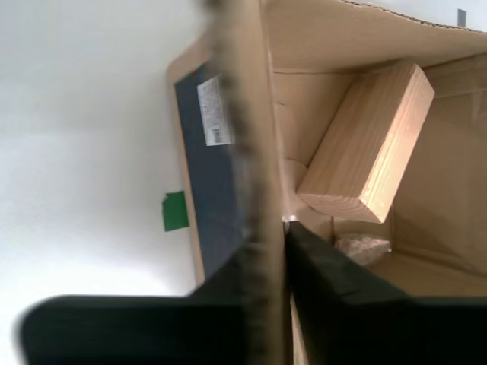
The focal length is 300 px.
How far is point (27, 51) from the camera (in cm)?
15.1
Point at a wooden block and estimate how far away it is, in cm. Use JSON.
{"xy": [354, 175], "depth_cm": 20.3}
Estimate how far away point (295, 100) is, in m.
0.24
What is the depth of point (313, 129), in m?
0.25
